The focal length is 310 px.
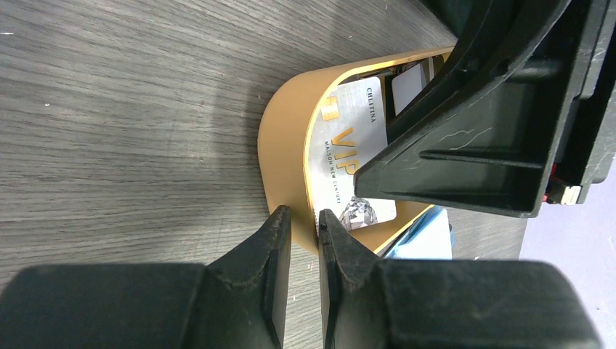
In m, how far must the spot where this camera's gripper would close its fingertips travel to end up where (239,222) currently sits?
0.036

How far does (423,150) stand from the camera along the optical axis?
14.3 centimetres

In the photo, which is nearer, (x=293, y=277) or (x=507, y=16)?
(x=507, y=16)

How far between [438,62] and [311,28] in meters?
0.082

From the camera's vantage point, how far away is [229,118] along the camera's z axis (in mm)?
148

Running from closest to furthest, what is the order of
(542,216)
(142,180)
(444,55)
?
(142,180)
(444,55)
(542,216)

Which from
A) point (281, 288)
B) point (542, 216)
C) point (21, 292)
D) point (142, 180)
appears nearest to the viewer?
point (21, 292)

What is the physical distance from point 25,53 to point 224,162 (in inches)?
3.10

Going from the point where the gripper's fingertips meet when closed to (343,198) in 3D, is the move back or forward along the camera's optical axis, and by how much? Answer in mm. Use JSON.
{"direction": "forward", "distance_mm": 30}

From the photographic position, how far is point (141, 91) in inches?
4.77

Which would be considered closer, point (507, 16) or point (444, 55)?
point (507, 16)

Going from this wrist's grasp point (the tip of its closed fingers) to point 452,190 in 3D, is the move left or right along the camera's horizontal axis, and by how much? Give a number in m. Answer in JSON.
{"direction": "right", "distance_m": 0.072}

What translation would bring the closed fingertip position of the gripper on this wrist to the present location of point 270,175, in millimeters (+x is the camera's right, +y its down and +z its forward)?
(-15, -18, 2)

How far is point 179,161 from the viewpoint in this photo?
13.6 centimetres

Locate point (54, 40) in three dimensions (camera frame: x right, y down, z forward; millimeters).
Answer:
(-83, -44, 101)

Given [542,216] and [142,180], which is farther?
[542,216]

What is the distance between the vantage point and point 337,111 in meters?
0.158

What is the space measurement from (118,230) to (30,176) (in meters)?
0.035

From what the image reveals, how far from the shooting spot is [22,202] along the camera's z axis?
103 millimetres

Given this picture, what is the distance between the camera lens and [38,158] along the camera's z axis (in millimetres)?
104

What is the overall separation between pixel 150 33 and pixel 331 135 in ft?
0.298

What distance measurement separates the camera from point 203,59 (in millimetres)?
135

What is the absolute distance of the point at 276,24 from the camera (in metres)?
0.156

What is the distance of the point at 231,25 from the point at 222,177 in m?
0.070

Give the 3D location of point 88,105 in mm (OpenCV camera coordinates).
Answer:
(-78, -25, 111)

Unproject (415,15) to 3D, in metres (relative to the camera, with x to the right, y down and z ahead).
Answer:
(0.081, -0.121, 0.235)

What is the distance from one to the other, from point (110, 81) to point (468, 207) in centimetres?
15.8
